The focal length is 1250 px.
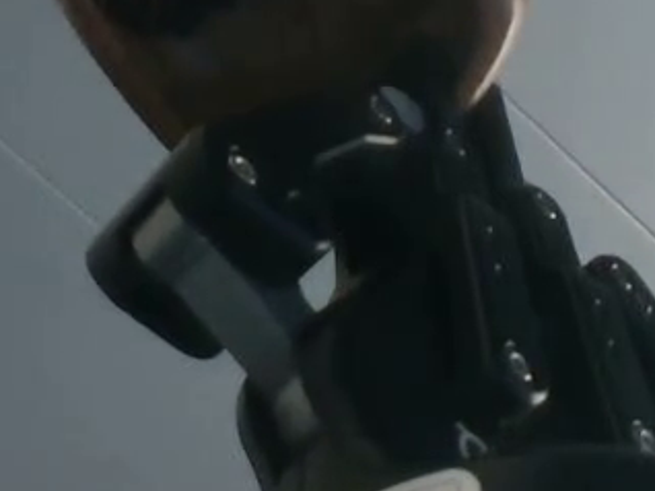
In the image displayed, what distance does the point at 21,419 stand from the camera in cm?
146.2

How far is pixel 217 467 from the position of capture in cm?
148.2

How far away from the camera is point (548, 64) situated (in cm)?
122.4

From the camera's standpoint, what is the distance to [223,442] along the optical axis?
1.47 meters

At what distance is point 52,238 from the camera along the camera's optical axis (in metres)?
1.38

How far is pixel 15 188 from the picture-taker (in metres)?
1.36

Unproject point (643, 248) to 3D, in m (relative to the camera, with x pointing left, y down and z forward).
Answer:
(-0.318, 0.003, 1.285)

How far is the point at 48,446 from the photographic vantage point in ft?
4.84

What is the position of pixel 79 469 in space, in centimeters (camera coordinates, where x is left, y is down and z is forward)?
(29.8, 26.9, 148.7)

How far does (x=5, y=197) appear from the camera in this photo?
1.36 meters

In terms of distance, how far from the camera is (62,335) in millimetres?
1421

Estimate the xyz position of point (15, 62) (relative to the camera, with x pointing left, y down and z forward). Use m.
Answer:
(0.328, -0.192, 1.309)

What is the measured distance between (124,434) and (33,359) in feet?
0.46

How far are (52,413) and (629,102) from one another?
2.413 feet
